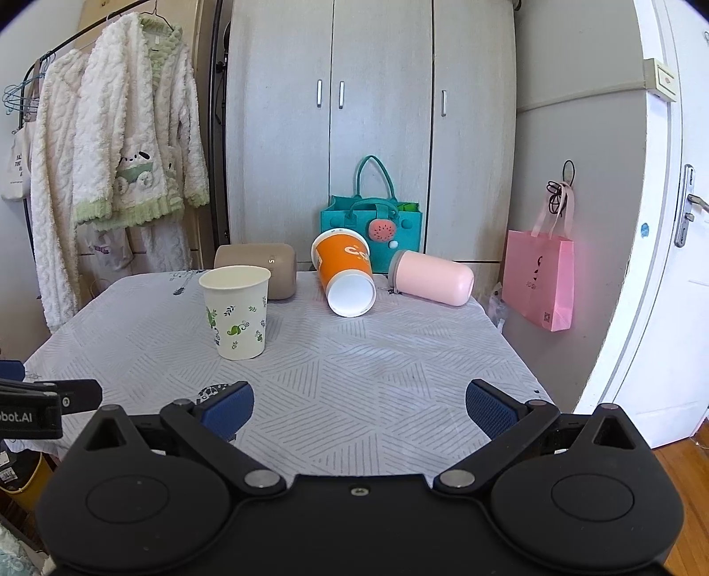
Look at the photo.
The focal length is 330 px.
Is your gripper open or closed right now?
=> It's open
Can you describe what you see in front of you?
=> I see a table with a patterned cloth holding a few cups and other containers, with a handbag behind them, clothes hanging on the left, tall cupboards at the back and a bag hanging on the wall to the right.
Using depth, how far is the teal felt bag at pixel (x=372, y=231) from the orange paper cup at pixel (x=346, y=275)?
=> The distance is about 547 millimeters.
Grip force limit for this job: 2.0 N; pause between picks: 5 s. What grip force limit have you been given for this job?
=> 2.0 N
depth from camera for the pink bag at pixel (x=538, y=283)
=> That's 877 millimeters.
Which one is more distant from the lens: the orange paper cup at pixel (x=346, y=275) or the pink cup at pixel (x=432, y=276)?
=> The pink cup sits farther back.
Quick one: the teal felt bag at pixel (x=372, y=231) nearer the lens than the surface at (x=488, y=204)? (yes/no)
=> yes
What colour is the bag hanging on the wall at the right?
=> Pink
